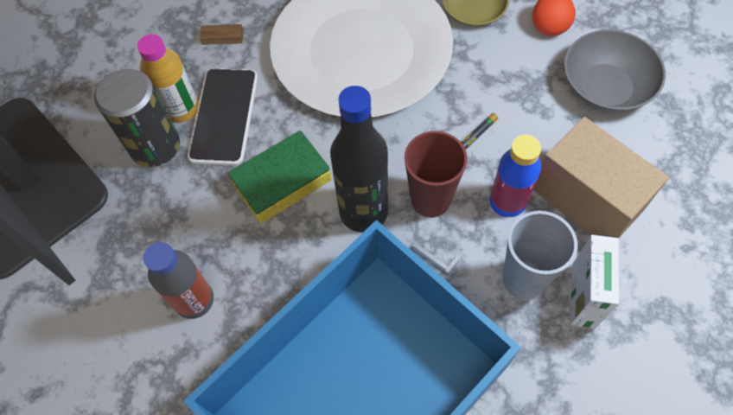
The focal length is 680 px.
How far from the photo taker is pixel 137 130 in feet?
2.562

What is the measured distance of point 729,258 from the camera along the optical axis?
0.781 metres

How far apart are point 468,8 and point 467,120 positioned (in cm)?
18.6

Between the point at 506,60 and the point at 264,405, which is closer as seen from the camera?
the point at 264,405

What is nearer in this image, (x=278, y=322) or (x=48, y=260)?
(x=48, y=260)

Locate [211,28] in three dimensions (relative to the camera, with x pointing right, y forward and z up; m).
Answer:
(-0.215, 0.939, 0.248)

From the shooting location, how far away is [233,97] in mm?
893

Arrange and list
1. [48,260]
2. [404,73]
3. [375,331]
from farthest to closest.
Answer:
[404,73], [375,331], [48,260]

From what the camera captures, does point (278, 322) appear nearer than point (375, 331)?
Yes

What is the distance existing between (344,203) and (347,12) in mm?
338

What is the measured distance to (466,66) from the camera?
914mm

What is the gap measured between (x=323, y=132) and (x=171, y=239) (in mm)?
232

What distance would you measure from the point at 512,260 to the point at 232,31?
511mm

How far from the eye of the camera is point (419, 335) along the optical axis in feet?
2.458

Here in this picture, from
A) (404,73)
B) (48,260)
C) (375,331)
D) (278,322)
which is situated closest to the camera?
(48,260)

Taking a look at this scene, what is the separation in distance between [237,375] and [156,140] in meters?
0.304

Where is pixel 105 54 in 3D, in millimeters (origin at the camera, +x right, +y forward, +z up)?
(-364, 942, 212)

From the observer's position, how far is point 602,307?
0.687m

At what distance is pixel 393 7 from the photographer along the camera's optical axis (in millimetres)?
953

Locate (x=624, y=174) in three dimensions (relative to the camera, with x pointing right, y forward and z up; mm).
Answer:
(282, 739, 36)

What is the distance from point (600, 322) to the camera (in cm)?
72.7

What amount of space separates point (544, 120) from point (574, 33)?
0.153 meters

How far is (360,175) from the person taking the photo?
26.93 inches
